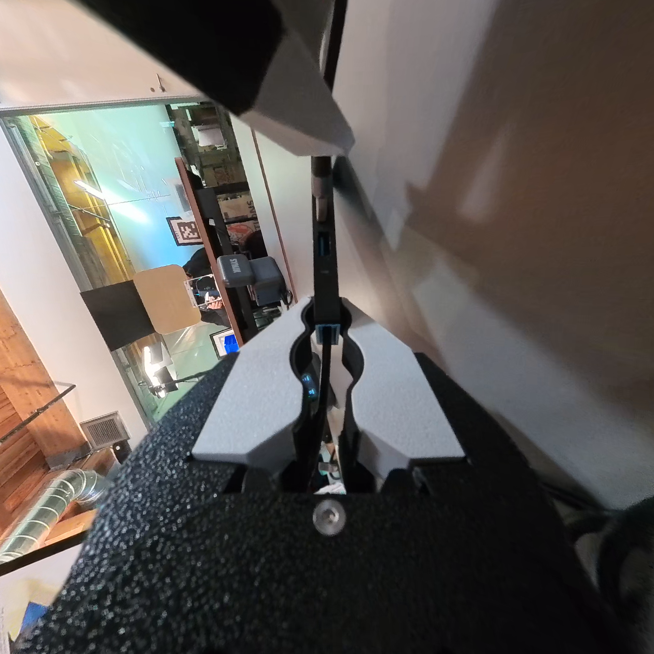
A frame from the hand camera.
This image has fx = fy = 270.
Question: Along the viewing direction, how far away is the slim black USB hub located at column 325, row 269? Tell me briefly.
Answer: That's 0.12 m.

Question: Give me the depth of the plug located at column 321, row 191. Tell me briefly.
Answer: I'd say 0.12 m.

Question: What depth would a depth sensor at the camera report for the spot at pixel column 11, row 425? Tell me briefly.
Answer: 2.94 m.

Question: Depth check: is the spot at pixel column 84, row 366 in front of the spot at pixel column 373, row 25 from the camera's point of view? (yes/no)
Answer: no

Question: Is the spot at pixel column 542, row 301 located more distant from the camera compared to the spot at pixel column 153, row 210? (yes/no)
Answer: no

Question: Give the depth of the spot at pixel column 44, row 198 relative to the camera. Tell me briefly.
Answer: I'd say 2.90 m.

Question: How far into the scene is the spot at pixel column 10, row 156, counting from the camera? Tell me briefly.
Answer: Estimated at 2.70 m.

